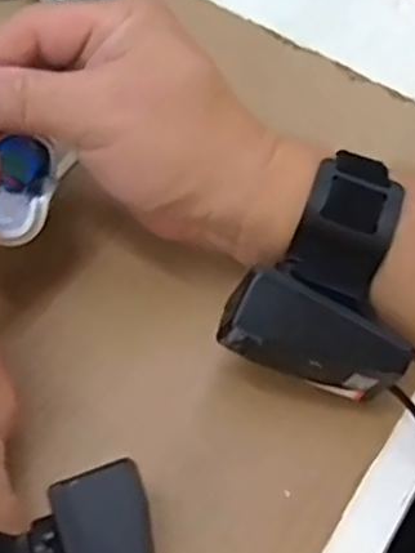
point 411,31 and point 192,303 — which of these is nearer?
point 192,303

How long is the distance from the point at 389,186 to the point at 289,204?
0.132ft

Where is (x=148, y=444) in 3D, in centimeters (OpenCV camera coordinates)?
(-2.4, 6.9, 31.1)

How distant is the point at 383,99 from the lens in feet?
1.31

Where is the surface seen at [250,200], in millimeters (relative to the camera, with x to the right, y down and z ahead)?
(17, -30, 286)

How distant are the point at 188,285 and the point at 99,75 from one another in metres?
0.11

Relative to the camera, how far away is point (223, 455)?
30.9cm

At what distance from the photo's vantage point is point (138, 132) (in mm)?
275

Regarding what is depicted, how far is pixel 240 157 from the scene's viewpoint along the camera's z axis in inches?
11.19

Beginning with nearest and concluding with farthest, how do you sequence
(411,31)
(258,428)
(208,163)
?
1. (208,163)
2. (258,428)
3. (411,31)

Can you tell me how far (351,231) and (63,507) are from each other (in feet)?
0.46

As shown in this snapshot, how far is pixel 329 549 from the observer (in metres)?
0.30

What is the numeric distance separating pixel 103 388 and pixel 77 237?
7.6 cm

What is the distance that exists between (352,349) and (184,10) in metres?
0.25

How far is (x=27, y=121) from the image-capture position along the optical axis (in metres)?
0.28

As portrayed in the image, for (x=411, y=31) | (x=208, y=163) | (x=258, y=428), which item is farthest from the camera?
(x=411, y=31)

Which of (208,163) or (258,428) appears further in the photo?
(258,428)

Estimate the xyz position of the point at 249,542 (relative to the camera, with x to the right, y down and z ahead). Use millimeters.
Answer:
(16, 102, 293)

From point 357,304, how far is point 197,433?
0.283ft

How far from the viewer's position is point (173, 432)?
0.31 metres

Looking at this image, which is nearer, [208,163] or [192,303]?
[208,163]

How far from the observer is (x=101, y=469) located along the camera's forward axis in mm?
253

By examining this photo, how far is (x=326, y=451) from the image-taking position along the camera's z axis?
0.31 meters
